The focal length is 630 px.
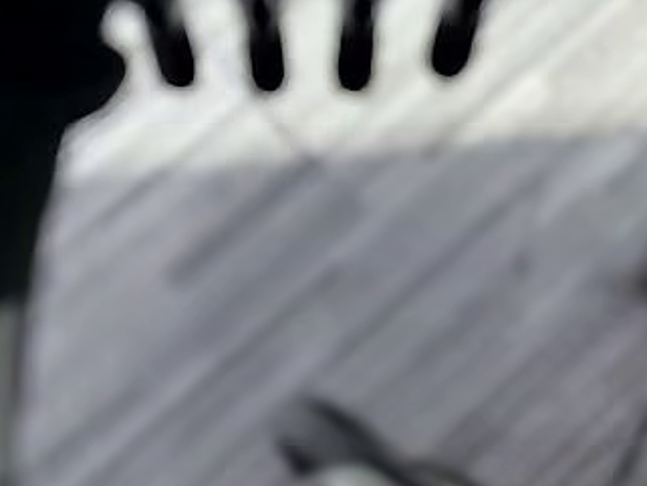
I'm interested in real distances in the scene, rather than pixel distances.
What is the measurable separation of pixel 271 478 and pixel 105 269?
0.818 feet

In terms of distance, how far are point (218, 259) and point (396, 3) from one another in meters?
0.34

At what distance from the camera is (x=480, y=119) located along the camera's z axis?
62.1 centimetres

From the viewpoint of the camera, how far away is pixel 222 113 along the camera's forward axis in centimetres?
66.0

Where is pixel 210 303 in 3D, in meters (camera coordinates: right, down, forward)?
(-0.105, 0.055, 0.597)

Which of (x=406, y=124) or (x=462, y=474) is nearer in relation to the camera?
(x=462, y=474)

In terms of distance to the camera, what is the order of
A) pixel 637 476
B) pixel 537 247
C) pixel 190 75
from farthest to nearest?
pixel 537 247 → pixel 637 476 → pixel 190 75

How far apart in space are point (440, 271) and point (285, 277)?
0.14 m

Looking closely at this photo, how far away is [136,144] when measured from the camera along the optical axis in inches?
26.05

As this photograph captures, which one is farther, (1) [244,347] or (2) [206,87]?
(2) [206,87]

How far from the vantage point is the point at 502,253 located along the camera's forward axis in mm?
578

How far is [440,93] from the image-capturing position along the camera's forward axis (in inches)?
25.02

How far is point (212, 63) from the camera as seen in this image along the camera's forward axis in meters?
0.68

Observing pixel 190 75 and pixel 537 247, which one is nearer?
pixel 190 75

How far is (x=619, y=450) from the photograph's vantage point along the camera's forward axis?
51.8 centimetres

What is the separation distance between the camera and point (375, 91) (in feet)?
2.12

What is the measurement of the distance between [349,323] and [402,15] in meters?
0.34

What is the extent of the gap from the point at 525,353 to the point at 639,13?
1.221 ft

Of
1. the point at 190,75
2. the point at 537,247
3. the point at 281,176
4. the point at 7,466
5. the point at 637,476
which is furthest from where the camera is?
the point at 281,176

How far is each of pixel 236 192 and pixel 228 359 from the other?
162 mm

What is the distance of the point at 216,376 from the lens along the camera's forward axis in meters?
0.58

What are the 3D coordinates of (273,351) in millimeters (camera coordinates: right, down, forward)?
(-45, 96, 576)

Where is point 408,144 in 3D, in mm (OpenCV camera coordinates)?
(84, -98, 623)
